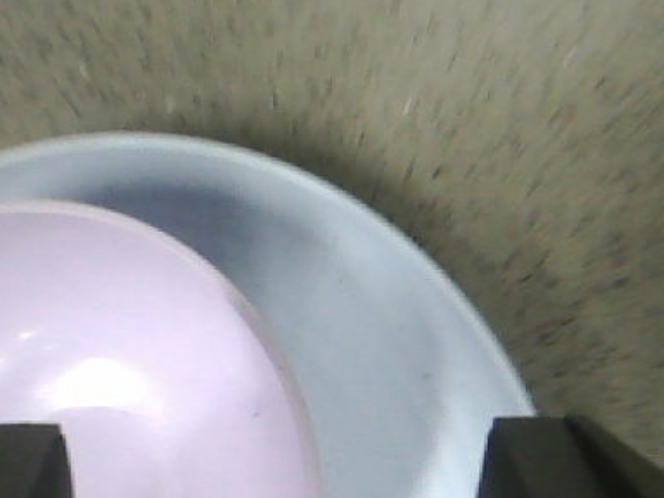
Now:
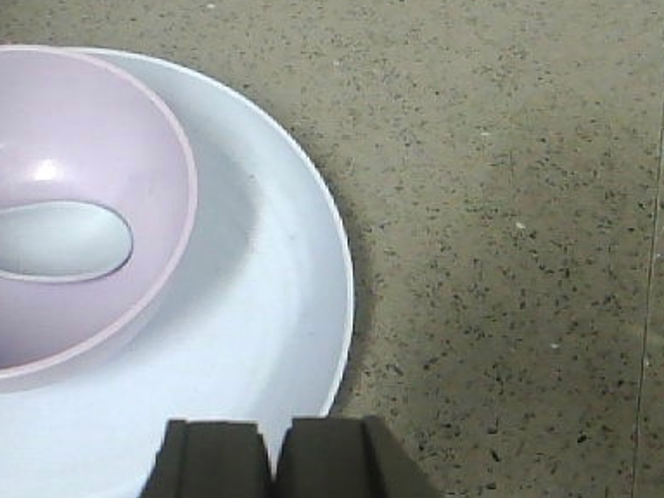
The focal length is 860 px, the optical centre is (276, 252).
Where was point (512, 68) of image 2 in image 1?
out of view
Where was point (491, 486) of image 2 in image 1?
out of view
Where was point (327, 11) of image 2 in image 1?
[581, 71]
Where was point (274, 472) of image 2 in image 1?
on the gripper
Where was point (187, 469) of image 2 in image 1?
on the gripper
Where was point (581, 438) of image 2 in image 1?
out of view
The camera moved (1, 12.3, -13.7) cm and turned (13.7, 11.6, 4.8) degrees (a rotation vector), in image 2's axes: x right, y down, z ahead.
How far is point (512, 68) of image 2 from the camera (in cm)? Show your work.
Same point in image 1: out of view, so can't triangulate
Estimated depth ≈ 40.3 cm
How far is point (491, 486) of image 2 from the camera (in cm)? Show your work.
Same point in image 1: out of view, so can't triangulate
Estimated depth ≈ 30.1 cm
